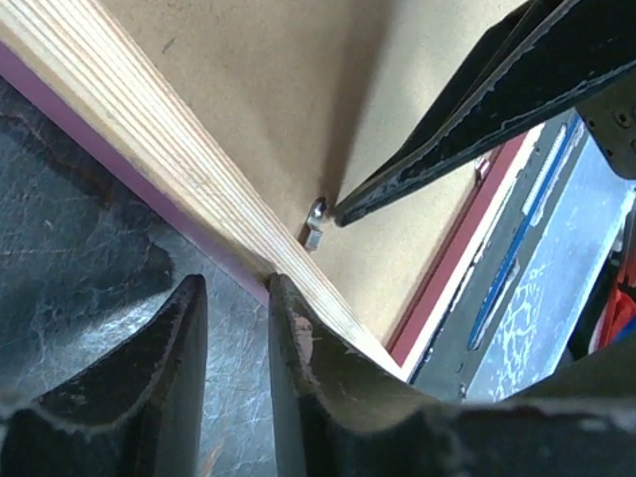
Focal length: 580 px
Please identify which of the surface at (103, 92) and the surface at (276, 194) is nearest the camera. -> the surface at (103, 92)
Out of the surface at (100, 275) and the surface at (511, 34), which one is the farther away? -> the surface at (511, 34)
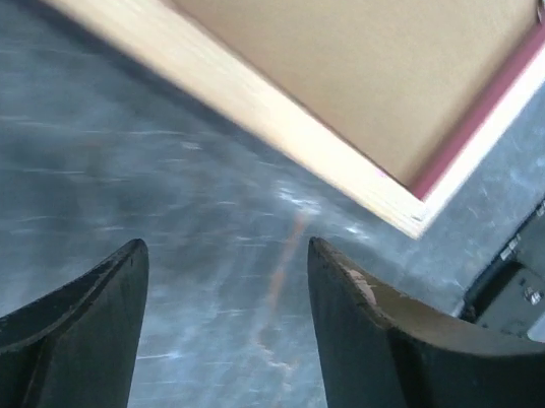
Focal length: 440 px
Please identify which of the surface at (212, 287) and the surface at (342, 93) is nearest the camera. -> the surface at (342, 93)
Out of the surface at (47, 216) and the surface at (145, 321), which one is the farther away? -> the surface at (145, 321)
